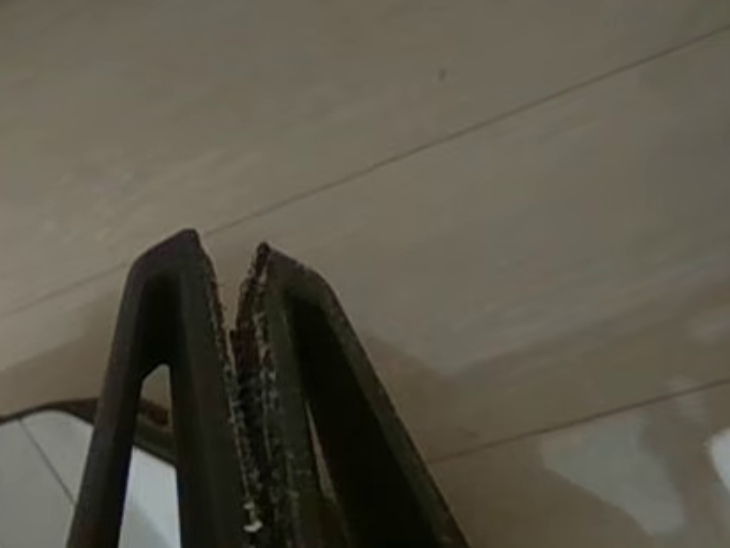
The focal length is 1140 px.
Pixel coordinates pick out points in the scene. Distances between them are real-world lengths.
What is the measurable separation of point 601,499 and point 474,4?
0.325 metres

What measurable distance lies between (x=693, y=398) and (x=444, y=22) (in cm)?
28.1

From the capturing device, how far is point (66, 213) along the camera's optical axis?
33.55 inches

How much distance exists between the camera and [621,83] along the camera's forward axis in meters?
0.750

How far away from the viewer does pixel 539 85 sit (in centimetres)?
76.2

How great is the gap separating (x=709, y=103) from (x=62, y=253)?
17.89 inches

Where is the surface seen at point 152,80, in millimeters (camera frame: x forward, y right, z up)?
(821, -153, 140)

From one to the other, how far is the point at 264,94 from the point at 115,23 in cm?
12.7

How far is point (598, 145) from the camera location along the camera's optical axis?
0.757 m

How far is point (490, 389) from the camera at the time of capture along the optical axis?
0.784 m

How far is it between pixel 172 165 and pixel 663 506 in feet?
1.306

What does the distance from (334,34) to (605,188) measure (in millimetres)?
200

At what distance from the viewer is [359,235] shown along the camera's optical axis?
0.800m

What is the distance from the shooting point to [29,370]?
34.67 inches

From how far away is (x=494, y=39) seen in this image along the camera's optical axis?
0.761 metres

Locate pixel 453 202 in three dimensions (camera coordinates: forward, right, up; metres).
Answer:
(0.781, 0.054, 0.047)

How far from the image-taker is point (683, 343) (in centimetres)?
75.0

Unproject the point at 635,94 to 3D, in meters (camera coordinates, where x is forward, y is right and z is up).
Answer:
(0.749, 0.160, 0.109)
